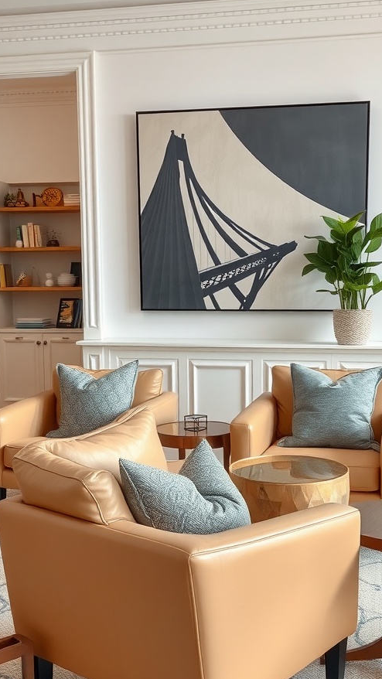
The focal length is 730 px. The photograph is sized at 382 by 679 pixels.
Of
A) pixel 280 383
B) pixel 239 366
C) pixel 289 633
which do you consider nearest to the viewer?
pixel 289 633

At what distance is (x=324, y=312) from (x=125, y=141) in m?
1.72

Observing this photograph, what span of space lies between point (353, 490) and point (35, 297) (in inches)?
165

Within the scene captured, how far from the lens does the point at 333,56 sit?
4548 mm

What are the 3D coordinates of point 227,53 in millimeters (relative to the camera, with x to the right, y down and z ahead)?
(232, -1799, 4680)

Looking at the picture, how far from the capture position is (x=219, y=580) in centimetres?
163

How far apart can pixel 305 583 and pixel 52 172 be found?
538 centimetres

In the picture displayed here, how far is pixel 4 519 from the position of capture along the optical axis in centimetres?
205

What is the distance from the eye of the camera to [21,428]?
12.6 ft

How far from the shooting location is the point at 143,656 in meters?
1.74

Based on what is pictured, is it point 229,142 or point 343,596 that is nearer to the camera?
point 343,596

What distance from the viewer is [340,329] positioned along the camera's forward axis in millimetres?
4422

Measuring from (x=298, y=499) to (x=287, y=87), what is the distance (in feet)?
10.2

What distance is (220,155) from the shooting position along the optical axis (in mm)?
4716

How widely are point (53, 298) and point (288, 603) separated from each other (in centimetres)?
521

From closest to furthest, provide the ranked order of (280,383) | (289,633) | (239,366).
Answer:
(289,633) < (280,383) < (239,366)

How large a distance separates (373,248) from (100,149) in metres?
1.92

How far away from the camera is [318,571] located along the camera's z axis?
190cm

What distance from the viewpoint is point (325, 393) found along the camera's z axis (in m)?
3.53

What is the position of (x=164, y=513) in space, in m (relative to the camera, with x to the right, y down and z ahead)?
(-0.07, 0.44, 1.84)

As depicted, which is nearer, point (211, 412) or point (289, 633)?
point (289, 633)

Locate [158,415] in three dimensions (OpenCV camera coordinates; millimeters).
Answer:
(-170, 394, 3787)
